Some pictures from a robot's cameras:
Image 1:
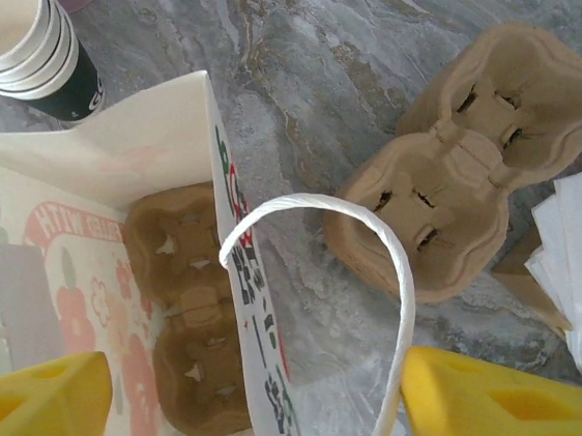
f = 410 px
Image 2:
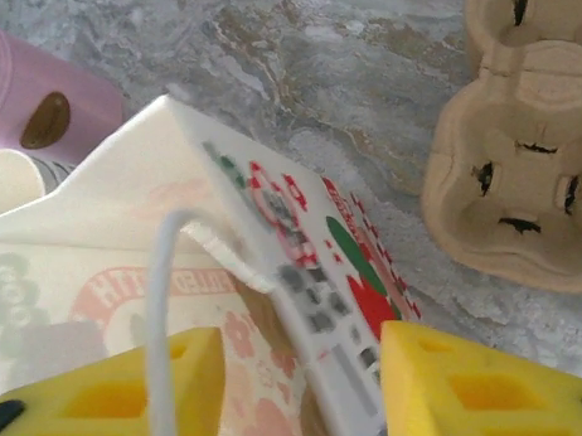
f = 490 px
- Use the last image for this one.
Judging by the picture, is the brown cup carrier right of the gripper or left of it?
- Right
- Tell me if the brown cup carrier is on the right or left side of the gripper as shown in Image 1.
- Right
